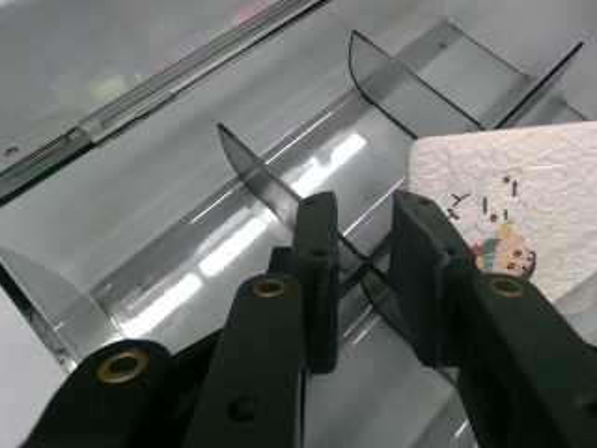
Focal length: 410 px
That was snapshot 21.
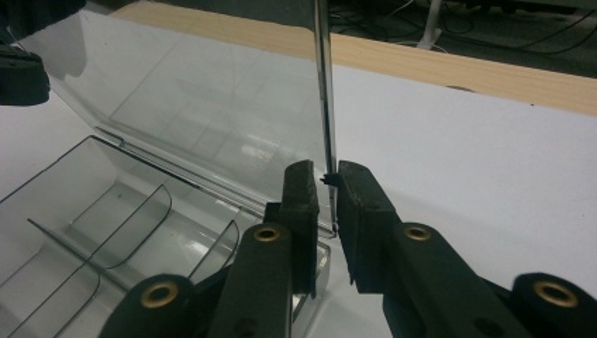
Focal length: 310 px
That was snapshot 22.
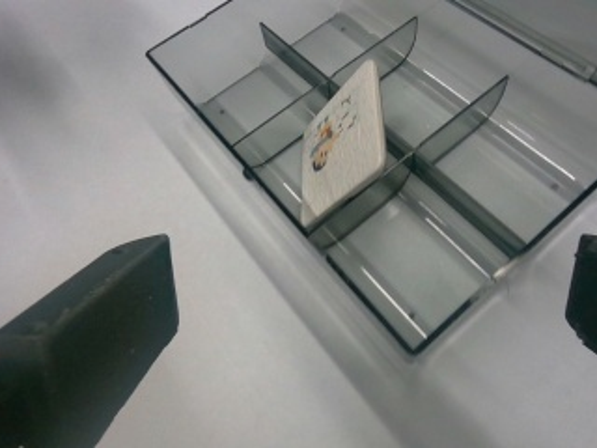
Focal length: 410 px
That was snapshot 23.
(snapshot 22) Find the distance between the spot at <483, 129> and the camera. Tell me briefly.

It's 0.239 m away.

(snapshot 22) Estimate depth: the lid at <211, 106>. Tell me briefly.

Depth: 0.114 m.

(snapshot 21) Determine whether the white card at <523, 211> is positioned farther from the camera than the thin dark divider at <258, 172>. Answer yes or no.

No.

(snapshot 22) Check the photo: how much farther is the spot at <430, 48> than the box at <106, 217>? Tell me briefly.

1.230 m behind.

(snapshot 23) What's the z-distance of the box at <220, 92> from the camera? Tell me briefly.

Looks like 0.241 m.

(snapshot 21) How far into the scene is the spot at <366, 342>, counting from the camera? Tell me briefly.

It's roughly 0.121 m from the lens.

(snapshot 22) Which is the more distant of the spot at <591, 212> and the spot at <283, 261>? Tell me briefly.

the spot at <591, 212>

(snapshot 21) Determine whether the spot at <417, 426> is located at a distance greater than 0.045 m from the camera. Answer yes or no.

Yes.

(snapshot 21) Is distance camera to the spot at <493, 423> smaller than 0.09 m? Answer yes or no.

Yes.

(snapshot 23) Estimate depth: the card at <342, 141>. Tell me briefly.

Estimated at 0.170 m.

